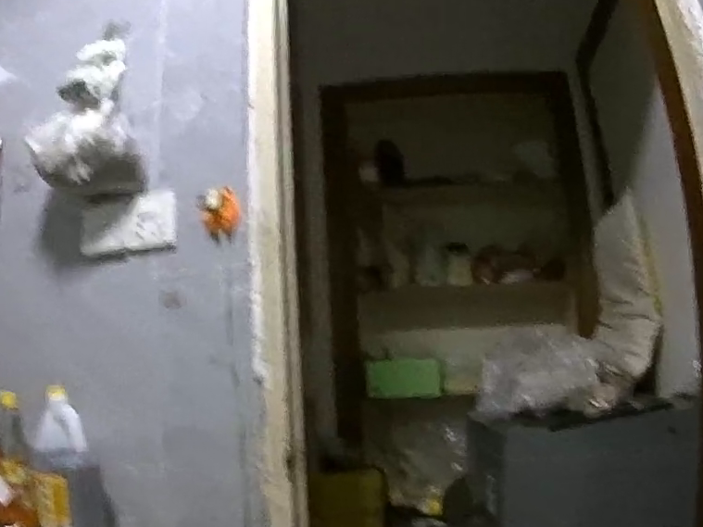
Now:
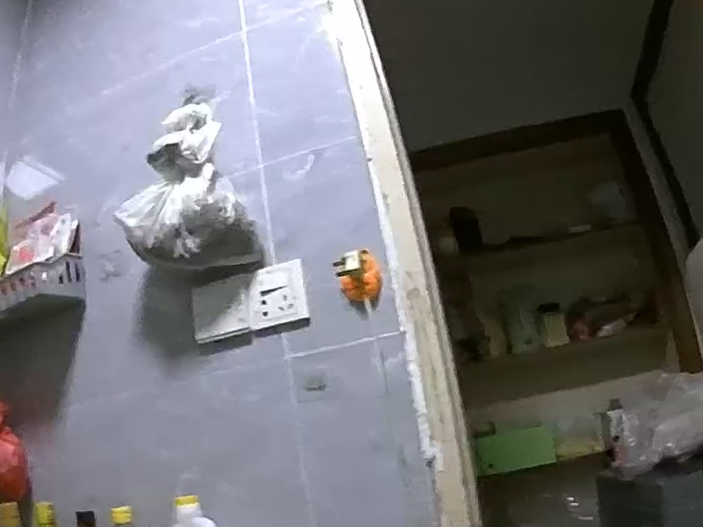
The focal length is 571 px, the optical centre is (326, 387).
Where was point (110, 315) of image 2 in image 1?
[18, 223]
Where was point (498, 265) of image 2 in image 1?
[415, 200]
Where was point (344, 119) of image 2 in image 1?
[233, 68]
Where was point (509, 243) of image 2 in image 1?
[429, 181]
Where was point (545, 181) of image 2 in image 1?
[475, 127]
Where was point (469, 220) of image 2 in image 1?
[392, 154]
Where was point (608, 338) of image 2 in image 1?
[511, 286]
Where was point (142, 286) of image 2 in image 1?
[45, 201]
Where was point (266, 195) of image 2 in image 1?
[157, 130]
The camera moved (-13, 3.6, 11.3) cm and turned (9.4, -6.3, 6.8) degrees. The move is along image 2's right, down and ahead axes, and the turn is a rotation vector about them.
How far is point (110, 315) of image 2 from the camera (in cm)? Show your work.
In image 1: (18, 223)
Lens distortion: too large to triangulate
Estimated depth ~ 86.1 cm
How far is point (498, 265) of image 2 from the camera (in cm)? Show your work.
In image 1: (415, 200)
Lens distortion: too large to triangulate
Estimated depth ~ 195.3 cm
